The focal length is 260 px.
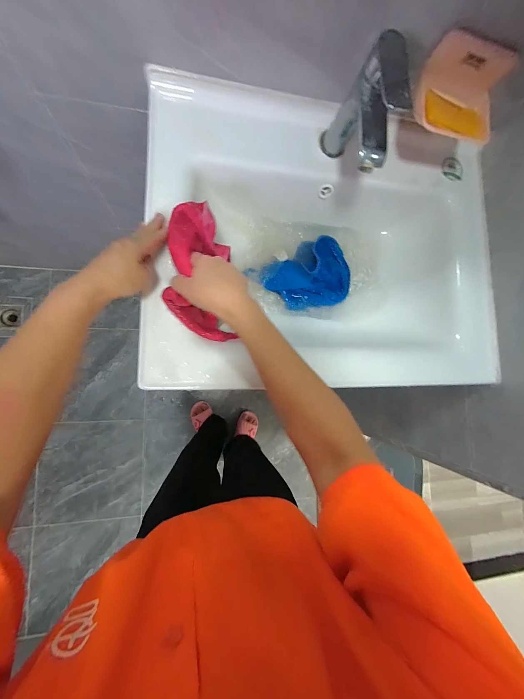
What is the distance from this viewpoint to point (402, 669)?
0.450ft

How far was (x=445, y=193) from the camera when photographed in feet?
1.560

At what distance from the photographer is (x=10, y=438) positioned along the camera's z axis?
20.6 cm

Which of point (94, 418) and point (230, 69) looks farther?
point (94, 418)

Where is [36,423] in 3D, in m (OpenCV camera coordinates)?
(-0.197, 0.065, 0.224)

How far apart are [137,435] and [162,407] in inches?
5.92

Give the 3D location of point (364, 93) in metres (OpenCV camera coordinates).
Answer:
(0.132, -0.329, 0.329)

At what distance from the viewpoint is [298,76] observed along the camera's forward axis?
1.276 ft

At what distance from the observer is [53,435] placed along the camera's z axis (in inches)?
40.51

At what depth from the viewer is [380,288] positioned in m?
0.544

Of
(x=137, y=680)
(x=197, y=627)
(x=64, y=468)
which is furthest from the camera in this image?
(x=64, y=468)

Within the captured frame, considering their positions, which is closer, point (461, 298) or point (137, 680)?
point (137, 680)

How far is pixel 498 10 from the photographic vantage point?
37.9cm

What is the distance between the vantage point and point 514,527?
1.309 metres

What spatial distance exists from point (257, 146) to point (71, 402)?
3.797 feet

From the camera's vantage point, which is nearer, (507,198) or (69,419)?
(507,198)

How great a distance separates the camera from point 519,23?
388 mm

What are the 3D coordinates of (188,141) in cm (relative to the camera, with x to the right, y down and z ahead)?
(-11.3, -32.1, 39.3)

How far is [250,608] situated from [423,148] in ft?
2.287

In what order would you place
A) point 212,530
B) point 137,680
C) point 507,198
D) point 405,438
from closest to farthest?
1. point 137,680
2. point 212,530
3. point 507,198
4. point 405,438

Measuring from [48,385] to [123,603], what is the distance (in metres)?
0.183

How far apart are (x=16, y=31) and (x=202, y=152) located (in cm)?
26.3

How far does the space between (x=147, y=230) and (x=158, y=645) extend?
16.09 inches
